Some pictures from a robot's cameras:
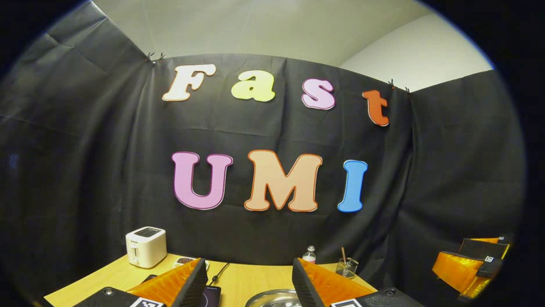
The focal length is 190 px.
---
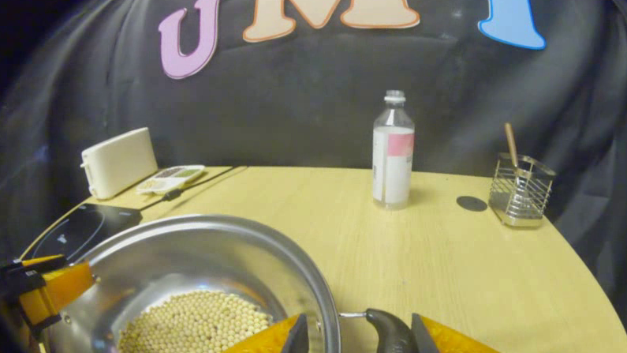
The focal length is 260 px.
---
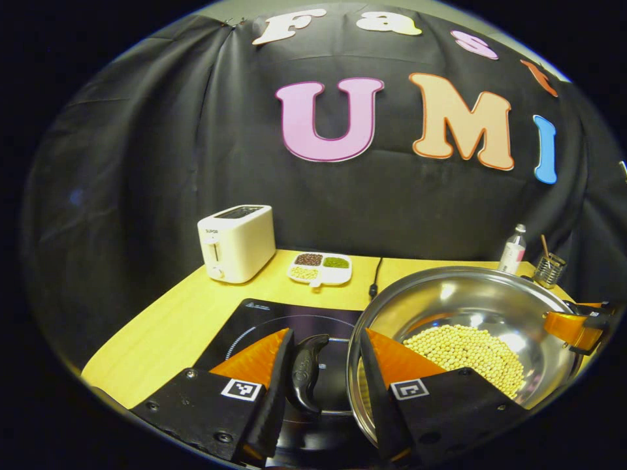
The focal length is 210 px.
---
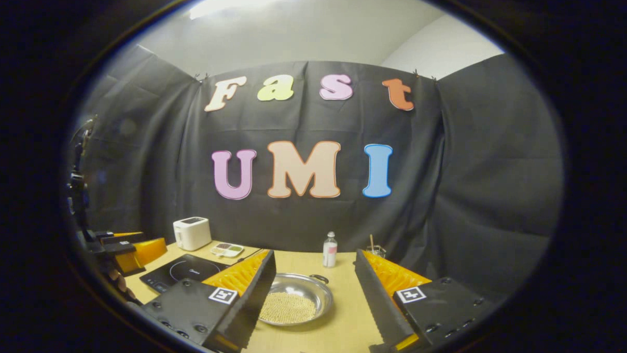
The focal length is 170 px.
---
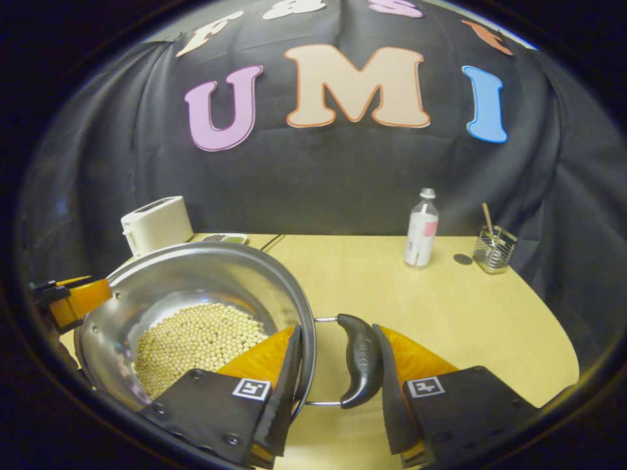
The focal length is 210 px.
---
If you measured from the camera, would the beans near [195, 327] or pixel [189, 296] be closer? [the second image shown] the beans near [195, 327]
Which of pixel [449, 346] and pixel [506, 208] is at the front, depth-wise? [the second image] pixel [449, 346]
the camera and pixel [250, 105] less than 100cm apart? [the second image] yes
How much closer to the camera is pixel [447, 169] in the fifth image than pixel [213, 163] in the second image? 21.7cm
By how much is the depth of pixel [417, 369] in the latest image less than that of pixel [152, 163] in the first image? 72.4cm
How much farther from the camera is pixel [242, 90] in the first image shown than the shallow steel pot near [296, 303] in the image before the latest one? 52.9cm
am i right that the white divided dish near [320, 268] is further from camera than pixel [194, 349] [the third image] yes
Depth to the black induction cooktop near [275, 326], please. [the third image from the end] approximately 26.1cm
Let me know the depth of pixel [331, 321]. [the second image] approximately 11.2cm
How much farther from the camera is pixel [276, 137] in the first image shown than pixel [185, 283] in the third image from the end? 42.5cm
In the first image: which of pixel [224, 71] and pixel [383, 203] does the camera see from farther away pixel [224, 71]
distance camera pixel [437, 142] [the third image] approximately 40.8cm
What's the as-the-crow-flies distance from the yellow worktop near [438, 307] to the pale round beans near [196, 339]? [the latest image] approximately 38.7cm
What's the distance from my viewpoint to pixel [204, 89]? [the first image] approximately 89.5cm
